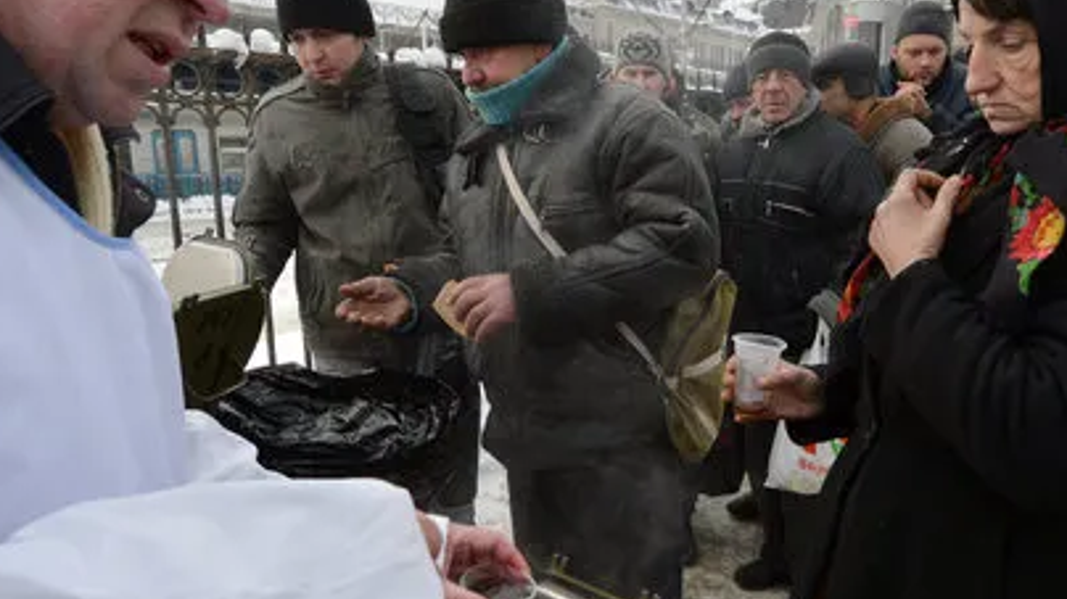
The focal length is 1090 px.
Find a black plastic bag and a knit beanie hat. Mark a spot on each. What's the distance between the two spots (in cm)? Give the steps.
Black plastic bag: at (344, 423), depth ≈ 185.3 cm
Knit beanie hat: at (500, 3), depth ≈ 170.4 cm
Offset across the image ≈ 72.8 cm
Depth offset = 185.3 − 170.4 = 14.9 cm
Total distance = √(offset across the image² + depth offset²) = √(72.8² + 14.9²) = 74.3 cm
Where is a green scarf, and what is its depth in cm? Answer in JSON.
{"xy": [516, 91], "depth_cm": 174.3}
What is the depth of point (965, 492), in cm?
119.7
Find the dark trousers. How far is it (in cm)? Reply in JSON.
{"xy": [614, 536], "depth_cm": 185.9}
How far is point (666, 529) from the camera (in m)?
1.858
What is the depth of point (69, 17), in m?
0.784
